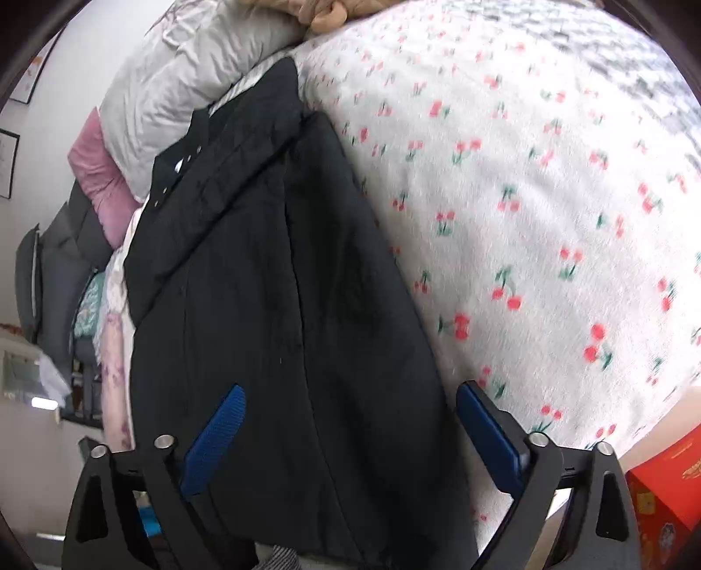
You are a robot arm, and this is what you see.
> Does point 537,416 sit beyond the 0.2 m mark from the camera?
no
